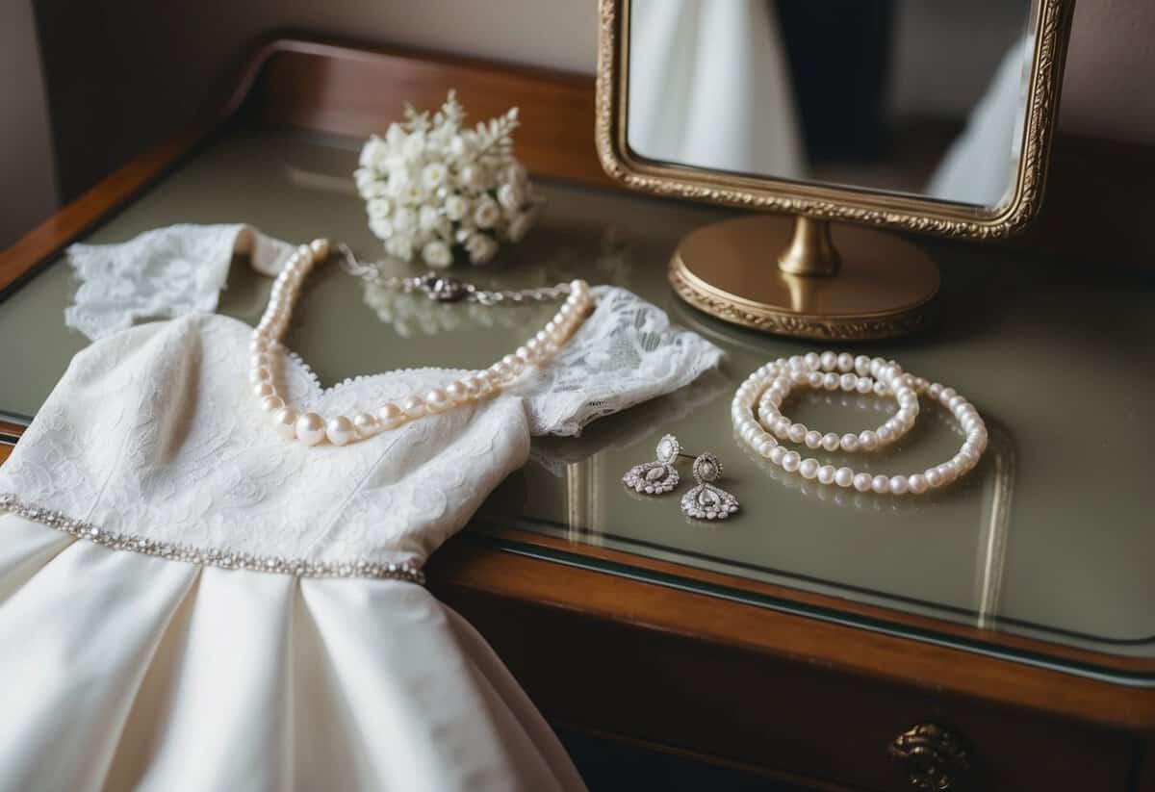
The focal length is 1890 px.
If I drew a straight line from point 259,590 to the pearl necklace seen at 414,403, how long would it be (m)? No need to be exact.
Around 0.15 meters.
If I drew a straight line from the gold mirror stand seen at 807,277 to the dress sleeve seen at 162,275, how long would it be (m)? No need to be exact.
Around 0.40 meters.
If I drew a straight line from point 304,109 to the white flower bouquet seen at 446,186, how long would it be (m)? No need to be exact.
Around 0.22 meters.
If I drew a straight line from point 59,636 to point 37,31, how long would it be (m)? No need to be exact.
Around 0.57 meters.
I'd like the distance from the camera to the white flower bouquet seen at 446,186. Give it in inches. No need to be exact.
I'd say 46 inches.
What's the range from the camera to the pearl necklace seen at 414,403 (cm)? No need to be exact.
Somewhere near 102 centimeters.
